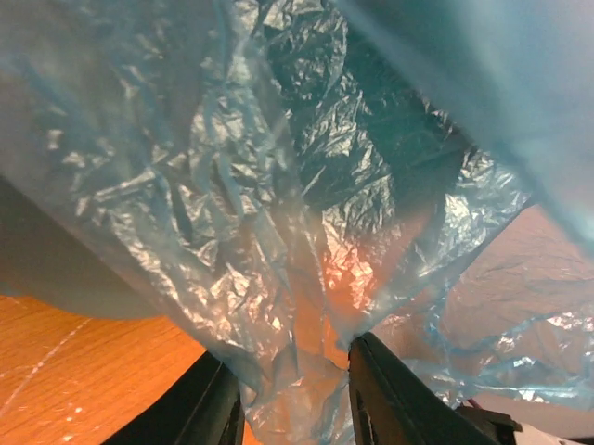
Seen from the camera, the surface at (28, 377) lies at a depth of 215 mm.
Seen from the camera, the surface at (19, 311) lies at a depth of 225 mm.
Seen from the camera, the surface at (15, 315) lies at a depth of 223 mm.
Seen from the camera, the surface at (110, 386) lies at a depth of 247 mm.
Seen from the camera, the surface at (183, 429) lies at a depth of 53 mm.
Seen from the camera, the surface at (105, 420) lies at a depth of 236 mm.
